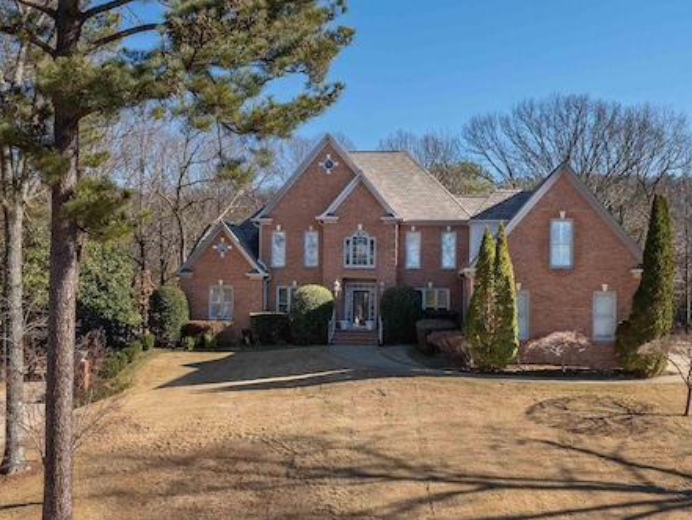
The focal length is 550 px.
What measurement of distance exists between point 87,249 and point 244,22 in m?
18.8

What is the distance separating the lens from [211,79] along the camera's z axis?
293 inches

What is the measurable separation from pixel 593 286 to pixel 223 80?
1431cm

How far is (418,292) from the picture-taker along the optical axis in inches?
996

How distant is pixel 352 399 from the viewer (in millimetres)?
13635

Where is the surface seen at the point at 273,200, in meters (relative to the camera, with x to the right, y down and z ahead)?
(-3.36, -2.79, 26.50)

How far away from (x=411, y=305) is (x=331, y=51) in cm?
1641

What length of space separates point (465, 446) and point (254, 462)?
13.2 feet

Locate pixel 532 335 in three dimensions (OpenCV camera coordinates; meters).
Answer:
(6.18, 2.49, 17.65)

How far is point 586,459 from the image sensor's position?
32.0ft

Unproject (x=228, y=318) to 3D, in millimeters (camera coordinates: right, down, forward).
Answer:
(-5455, 2743, 26080)

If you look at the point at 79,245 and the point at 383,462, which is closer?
the point at 79,245

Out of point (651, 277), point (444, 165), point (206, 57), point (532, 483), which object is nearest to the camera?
point (206, 57)

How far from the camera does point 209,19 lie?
700 centimetres

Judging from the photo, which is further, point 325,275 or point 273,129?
point 325,275

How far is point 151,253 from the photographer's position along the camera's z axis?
1538 inches

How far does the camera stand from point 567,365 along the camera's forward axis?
670 inches

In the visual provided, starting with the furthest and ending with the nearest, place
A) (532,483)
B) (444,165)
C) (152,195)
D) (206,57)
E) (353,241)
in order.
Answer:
(444,165)
(152,195)
(353,241)
(532,483)
(206,57)

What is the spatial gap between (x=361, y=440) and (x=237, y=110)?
677 cm

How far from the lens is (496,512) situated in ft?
26.0

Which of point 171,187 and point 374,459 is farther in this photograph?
point 171,187

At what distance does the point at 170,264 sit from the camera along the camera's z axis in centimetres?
3877

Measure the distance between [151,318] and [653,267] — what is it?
64.8ft
